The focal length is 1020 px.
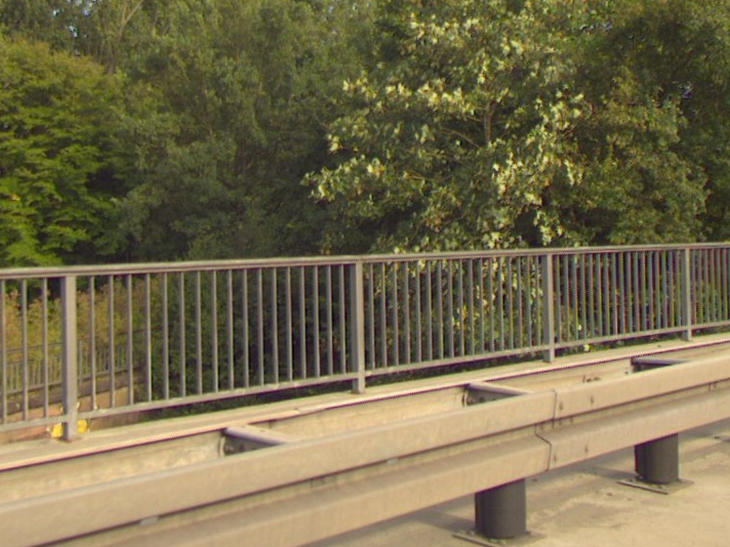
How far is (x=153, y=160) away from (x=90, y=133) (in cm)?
293

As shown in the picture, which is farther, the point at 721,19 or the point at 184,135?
the point at 184,135

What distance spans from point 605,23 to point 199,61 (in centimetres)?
1653

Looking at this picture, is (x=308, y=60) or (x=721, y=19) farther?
(x=308, y=60)

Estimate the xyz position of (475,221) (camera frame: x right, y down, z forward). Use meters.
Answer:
(1.98, -0.95, 19.41)

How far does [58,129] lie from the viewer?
3502 cm

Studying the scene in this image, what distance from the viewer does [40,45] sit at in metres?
35.9

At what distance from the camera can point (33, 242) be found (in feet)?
113

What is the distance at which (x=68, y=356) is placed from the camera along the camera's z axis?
877 inches

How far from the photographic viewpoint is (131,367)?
24973 millimetres

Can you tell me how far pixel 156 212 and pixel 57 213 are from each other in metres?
4.04

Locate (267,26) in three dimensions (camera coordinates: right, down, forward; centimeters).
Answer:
(-333, -801, 3362)

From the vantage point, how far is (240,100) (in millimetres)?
34322

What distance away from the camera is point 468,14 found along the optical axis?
20.5 meters

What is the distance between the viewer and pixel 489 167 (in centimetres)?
1879

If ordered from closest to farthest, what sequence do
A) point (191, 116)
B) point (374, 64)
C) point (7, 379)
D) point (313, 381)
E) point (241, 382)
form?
point (7, 379)
point (313, 381)
point (374, 64)
point (241, 382)
point (191, 116)

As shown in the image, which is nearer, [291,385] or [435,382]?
[435,382]

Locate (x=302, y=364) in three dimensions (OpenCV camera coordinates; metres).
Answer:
(-1.58, 2.14, 25.19)

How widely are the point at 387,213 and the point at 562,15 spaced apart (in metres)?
5.62

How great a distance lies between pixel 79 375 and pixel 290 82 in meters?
14.5

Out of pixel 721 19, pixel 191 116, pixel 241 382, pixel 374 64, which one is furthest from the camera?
pixel 191 116

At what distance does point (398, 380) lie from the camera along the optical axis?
73.7ft

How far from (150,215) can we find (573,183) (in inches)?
923
